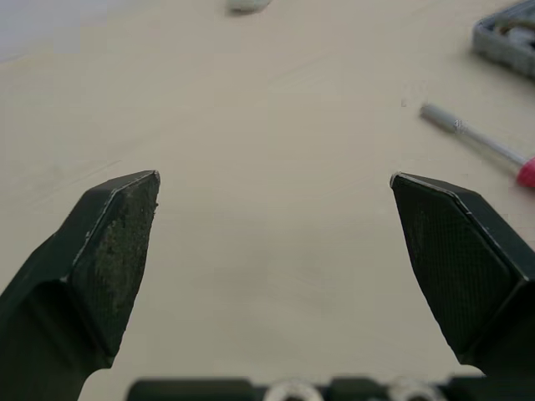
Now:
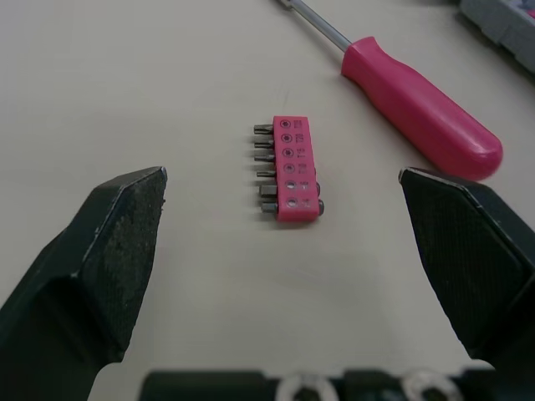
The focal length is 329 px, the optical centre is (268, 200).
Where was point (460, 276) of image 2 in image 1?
on the gripper
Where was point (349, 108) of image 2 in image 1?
out of view
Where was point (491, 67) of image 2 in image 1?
out of view
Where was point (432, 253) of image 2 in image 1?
on the gripper
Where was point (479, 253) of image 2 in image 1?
on the gripper
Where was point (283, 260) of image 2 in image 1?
out of view
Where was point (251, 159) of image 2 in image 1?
hidden
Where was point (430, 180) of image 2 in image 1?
on the gripper
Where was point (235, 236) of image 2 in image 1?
hidden
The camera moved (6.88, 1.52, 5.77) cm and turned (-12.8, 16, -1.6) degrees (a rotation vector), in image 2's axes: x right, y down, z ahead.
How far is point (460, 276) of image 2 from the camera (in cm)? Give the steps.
In image 1: it moves with the camera, so can't triangulate
Depth by eye ≈ 6.8 cm
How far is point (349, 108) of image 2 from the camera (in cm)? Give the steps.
In image 1: out of view, so can't triangulate
Depth by eye ≈ 16.9 cm
